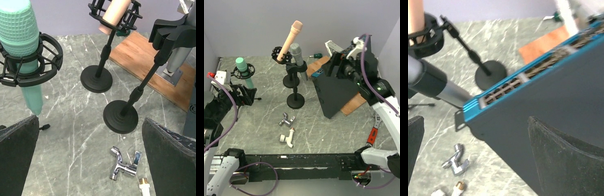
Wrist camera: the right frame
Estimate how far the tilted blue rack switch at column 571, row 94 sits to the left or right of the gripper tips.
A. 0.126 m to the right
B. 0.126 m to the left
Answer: A
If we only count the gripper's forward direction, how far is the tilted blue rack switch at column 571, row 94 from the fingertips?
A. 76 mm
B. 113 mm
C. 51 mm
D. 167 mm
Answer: A
